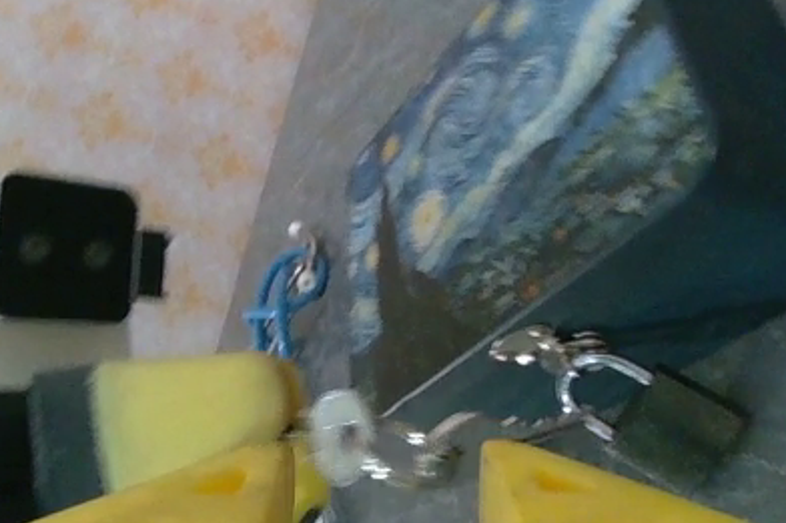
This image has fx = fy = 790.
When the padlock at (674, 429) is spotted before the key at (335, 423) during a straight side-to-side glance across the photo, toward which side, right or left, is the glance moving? Left
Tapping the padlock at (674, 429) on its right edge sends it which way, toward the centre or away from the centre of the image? Toward the centre
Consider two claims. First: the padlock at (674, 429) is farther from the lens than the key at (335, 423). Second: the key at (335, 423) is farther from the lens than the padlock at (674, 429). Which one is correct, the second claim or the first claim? The first claim
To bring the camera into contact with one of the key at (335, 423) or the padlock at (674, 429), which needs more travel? The padlock
